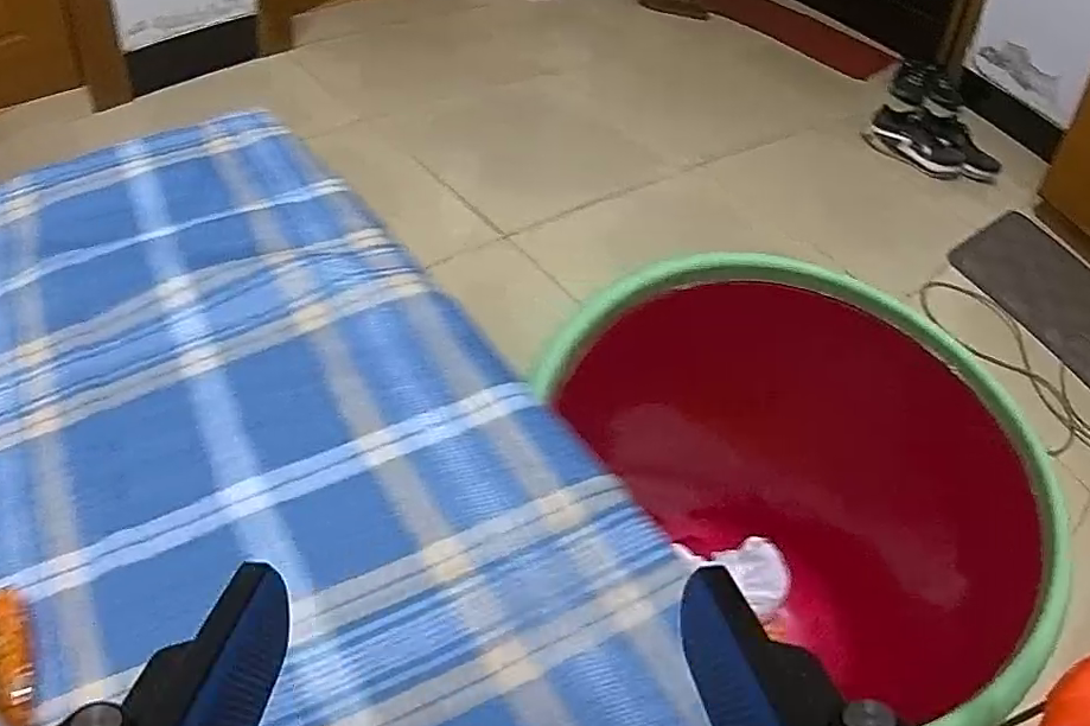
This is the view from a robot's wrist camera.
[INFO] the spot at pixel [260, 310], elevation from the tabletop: 0 centimeters
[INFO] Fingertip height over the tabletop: 7 centimeters
